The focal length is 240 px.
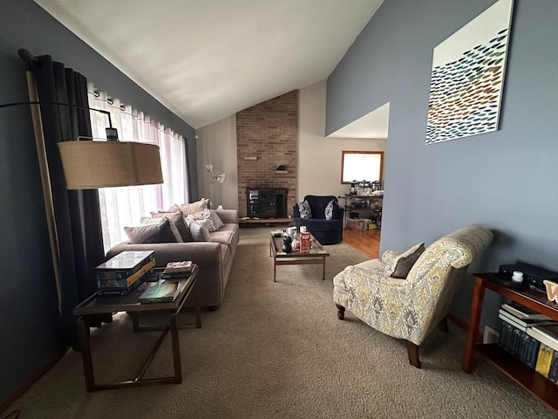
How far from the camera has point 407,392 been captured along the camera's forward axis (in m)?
1.48

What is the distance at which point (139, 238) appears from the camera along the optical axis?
227 cm

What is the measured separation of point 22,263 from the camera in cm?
148

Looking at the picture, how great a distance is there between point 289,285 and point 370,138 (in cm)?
494

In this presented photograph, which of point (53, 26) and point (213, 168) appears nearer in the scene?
point (53, 26)

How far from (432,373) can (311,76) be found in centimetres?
566

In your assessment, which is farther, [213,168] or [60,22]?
[213,168]

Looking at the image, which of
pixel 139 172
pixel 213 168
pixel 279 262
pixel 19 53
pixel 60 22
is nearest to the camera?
pixel 139 172

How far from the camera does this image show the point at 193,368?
1643 millimetres

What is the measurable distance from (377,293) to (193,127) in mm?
5472

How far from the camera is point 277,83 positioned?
4.97 metres

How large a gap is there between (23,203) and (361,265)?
2555 millimetres

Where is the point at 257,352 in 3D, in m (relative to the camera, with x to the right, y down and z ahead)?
(-0.16, 1.05, 1.80)

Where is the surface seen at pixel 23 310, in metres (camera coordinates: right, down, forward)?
(-1.54, 0.61, 1.47)

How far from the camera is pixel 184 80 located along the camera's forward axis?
126 inches

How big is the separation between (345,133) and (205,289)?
481cm

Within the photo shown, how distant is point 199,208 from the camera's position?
13.1 ft

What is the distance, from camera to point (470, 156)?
1.97 meters

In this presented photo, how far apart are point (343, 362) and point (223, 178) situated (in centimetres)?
493

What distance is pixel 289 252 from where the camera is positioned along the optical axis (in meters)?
2.91

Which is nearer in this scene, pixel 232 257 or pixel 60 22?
pixel 60 22

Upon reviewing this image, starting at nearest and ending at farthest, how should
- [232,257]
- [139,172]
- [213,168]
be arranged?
[139,172]
[232,257]
[213,168]

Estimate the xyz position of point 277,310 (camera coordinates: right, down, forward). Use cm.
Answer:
(-1, 97, 236)
